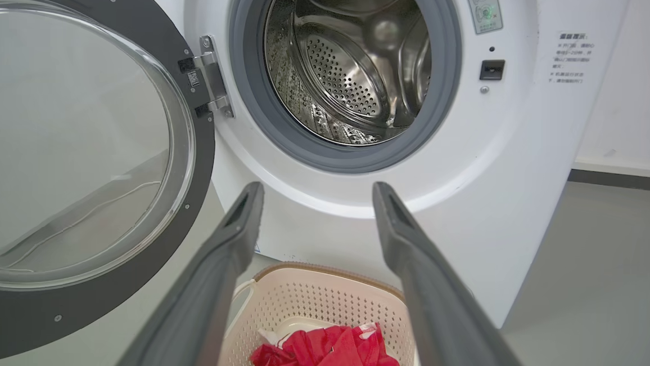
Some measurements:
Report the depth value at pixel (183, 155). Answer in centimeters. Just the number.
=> 44.5
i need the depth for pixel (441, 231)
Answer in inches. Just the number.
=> 17.4
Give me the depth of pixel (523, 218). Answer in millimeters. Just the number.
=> 380
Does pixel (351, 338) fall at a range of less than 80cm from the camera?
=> Yes
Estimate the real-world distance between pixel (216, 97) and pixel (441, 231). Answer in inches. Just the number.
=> 17.4
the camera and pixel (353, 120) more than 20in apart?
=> Yes
